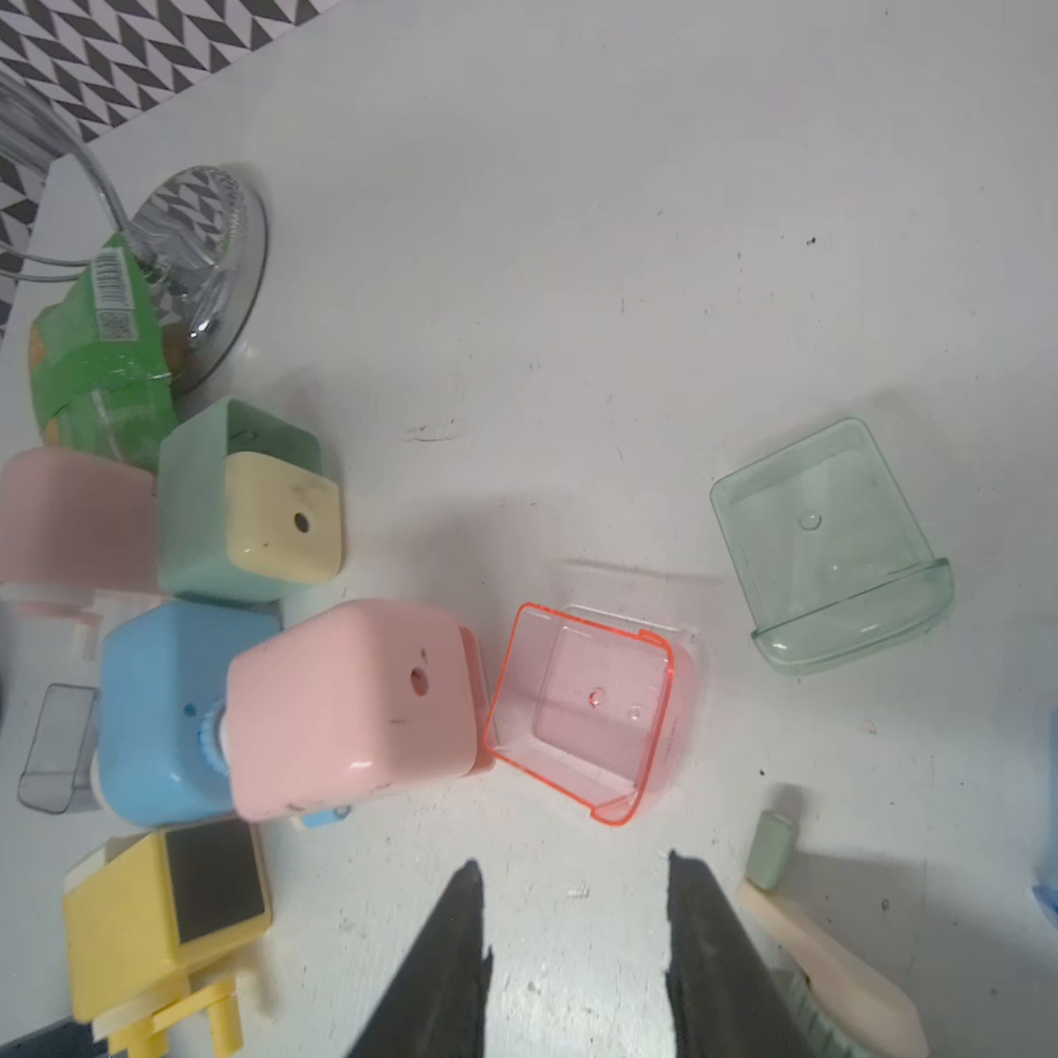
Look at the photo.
Determine whether the pink tray is narrower than 10 cm.
Answer:
yes
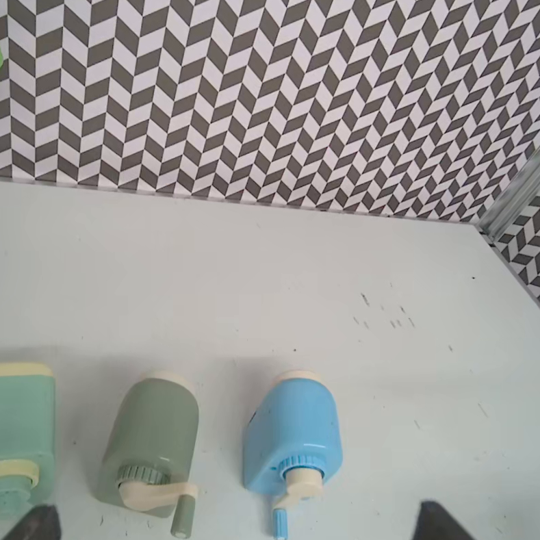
Determine whether the grey-green sharpener located at (150,437) is narrower than 4.3 cm.
Answer:
no
